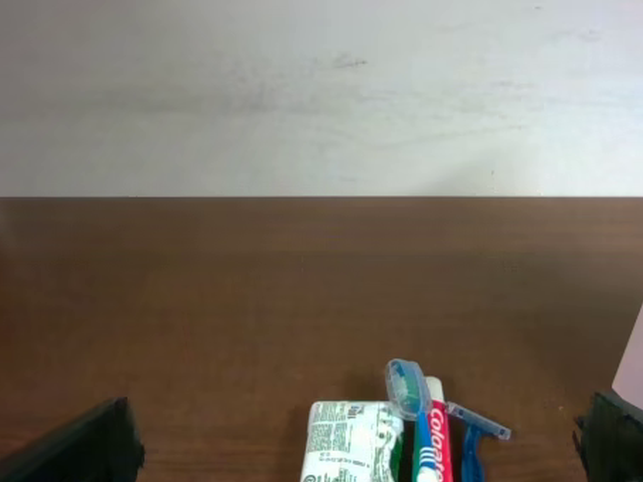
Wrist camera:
What planar nudge makes the fingers point straight at the blue razor at column 465, row 461? Report lengths in m. right 0.060 m and down 0.153 m
What forward advance puts the fingertips level with the blue razor at column 465, row 461? Report lengths in m. 0.118 m
